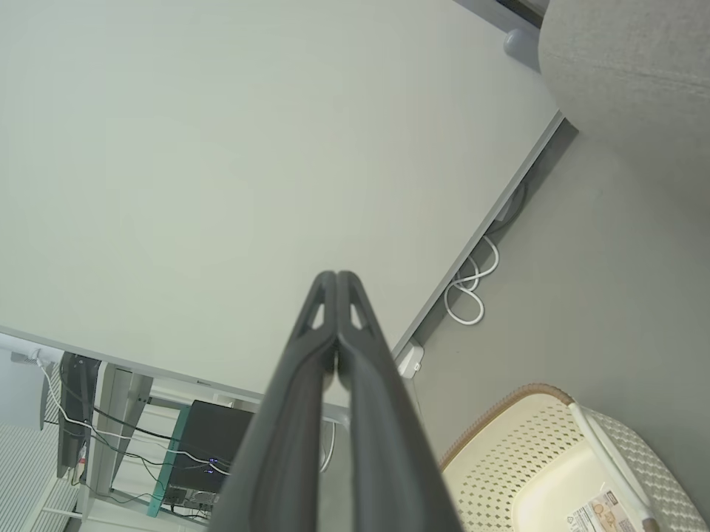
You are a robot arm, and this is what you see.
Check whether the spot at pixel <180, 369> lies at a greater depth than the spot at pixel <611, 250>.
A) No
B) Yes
B) Yes
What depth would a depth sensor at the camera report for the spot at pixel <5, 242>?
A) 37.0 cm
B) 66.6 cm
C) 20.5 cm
B) 66.6 cm
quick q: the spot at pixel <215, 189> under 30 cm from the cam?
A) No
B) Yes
A) No
